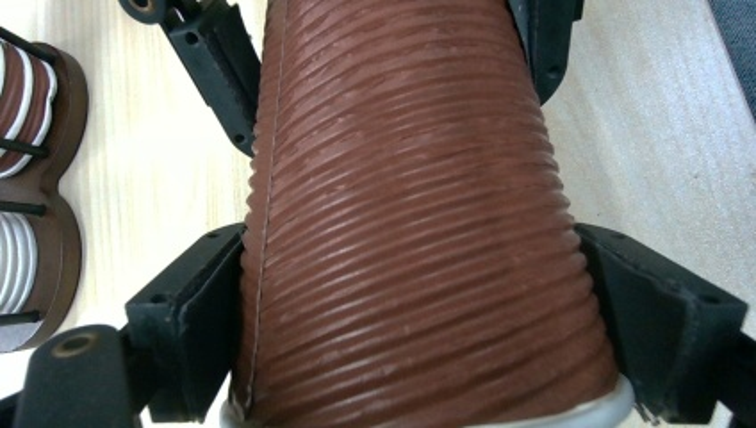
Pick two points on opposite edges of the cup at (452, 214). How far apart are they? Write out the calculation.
Physical size ≈ 6.0 cm
Edges: (248, 214), (569, 214)
Apparent size = 569 - 248 = 321 px
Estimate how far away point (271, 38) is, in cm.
8.4
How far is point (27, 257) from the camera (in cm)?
23.0
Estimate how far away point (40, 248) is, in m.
0.235
